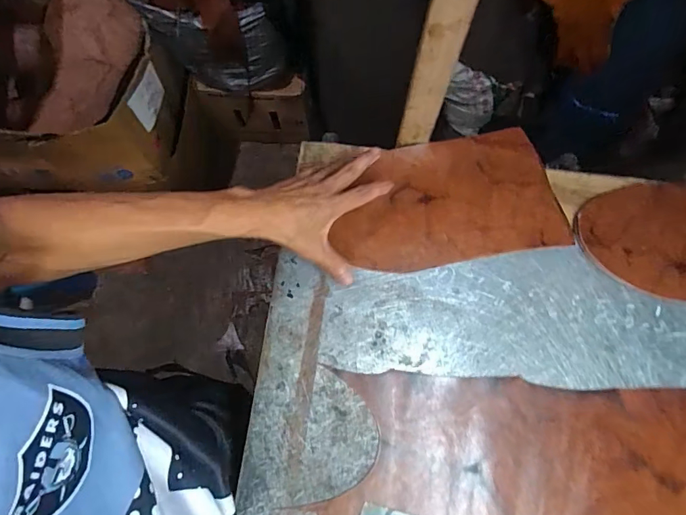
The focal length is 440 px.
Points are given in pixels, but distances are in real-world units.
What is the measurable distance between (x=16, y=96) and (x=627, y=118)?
1838 mm

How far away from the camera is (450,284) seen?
515 mm

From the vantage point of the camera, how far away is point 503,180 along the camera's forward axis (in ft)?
1.80

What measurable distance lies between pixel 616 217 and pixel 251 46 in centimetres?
101.0

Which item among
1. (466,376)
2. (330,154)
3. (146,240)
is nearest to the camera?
(146,240)

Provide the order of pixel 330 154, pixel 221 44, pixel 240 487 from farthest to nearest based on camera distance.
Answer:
pixel 221 44, pixel 330 154, pixel 240 487

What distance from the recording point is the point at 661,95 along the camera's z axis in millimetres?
1365

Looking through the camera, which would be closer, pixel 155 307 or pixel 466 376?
pixel 466 376

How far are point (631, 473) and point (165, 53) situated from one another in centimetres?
134.6

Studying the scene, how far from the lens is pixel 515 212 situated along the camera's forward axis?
0.53 m

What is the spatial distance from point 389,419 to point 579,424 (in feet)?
0.68

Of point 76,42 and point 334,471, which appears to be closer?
point 334,471

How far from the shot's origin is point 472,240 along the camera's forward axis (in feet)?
1.72

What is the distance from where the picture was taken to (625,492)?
0.46 meters

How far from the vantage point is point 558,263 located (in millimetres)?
521

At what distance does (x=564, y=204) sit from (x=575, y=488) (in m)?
0.32

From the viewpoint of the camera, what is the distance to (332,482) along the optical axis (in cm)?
44.8

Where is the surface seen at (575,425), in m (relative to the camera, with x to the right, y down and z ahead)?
(0.252, 0.182, 0.473)

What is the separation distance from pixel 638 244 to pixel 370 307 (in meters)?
0.34

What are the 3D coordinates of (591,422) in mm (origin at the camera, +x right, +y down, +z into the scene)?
(271, 180, 475)

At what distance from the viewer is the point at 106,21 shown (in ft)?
3.86

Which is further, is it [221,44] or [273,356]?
[221,44]

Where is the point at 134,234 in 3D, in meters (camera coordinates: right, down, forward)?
(-0.186, -0.021, 0.388)
